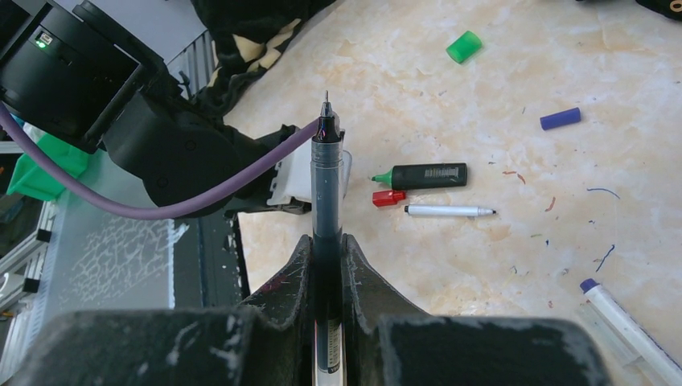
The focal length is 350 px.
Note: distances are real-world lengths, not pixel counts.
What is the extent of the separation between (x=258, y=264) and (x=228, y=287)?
52 mm

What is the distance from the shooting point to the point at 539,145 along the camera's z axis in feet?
1.03

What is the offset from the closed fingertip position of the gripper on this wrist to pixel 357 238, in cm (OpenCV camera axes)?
(2.1, 2.6, 22.5)

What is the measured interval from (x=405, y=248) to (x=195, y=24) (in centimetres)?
73.6

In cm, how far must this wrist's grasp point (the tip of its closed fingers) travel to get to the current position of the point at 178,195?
11.2

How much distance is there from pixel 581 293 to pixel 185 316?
0.990 ft

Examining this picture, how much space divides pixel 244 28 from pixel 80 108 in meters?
0.39

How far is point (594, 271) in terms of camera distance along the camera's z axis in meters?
0.26

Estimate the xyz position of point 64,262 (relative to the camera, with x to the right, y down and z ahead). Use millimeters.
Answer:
(-551, 134, 684)

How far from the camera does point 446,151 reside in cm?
36.1

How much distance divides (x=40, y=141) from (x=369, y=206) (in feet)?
2.82

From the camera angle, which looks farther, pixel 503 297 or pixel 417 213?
pixel 417 213

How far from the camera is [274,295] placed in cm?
8.4

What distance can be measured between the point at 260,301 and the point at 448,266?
264mm

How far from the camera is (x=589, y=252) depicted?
26.4 cm

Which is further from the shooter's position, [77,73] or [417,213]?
[417,213]

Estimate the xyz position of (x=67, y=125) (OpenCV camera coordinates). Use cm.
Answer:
(-17.5, -4.5, 22.0)

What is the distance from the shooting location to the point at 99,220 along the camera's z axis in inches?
26.81

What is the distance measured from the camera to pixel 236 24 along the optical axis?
542mm

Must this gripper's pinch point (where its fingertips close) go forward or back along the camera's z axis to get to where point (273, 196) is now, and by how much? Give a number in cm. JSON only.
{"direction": "forward", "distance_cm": 14.4}

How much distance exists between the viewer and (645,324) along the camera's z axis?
0.764ft

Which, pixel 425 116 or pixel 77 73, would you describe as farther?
pixel 425 116

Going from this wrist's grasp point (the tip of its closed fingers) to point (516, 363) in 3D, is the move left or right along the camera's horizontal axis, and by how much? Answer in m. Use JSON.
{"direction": "right", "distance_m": 0.020}

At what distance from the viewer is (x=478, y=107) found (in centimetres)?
36.1

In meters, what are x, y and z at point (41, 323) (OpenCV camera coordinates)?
(-0.553, 0.236, 0.633)

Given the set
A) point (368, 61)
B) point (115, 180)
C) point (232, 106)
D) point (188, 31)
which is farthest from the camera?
point (188, 31)

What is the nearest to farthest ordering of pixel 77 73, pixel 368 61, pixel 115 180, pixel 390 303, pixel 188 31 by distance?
pixel 390 303, pixel 77 73, pixel 368 61, pixel 115 180, pixel 188 31
